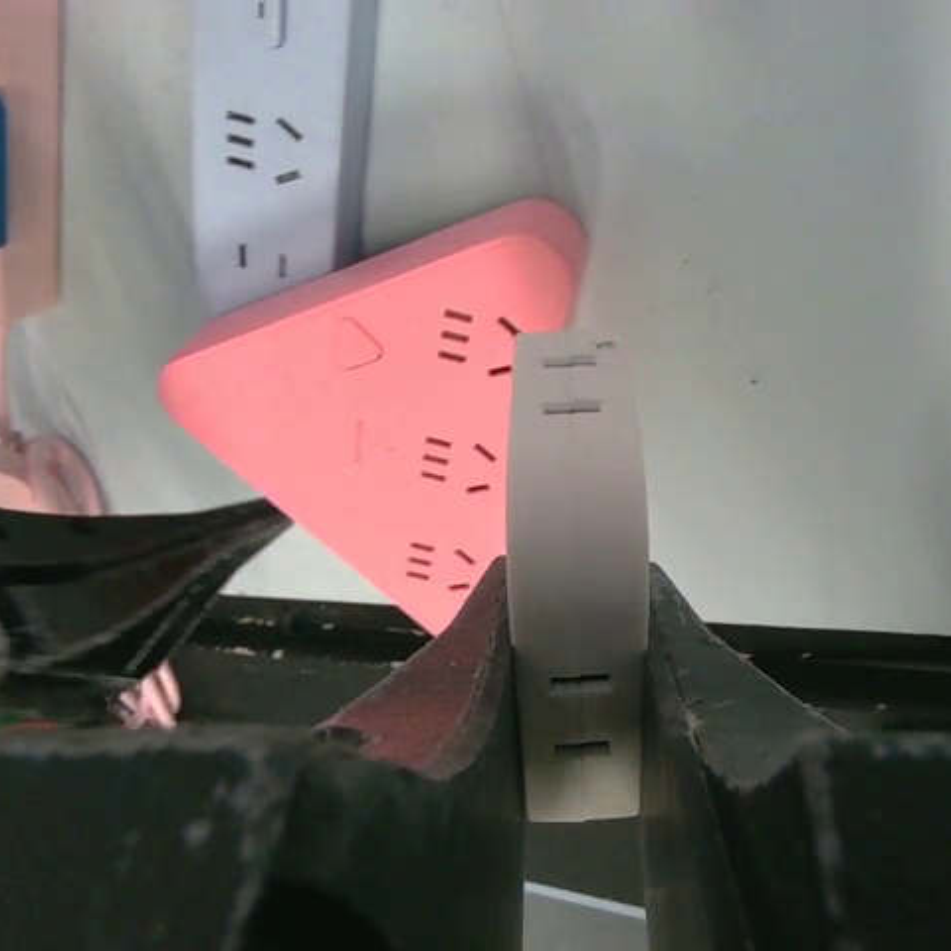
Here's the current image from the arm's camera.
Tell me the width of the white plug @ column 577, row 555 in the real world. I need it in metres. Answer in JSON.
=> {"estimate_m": 0.016}
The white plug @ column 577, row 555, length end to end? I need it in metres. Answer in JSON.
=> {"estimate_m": 0.071}
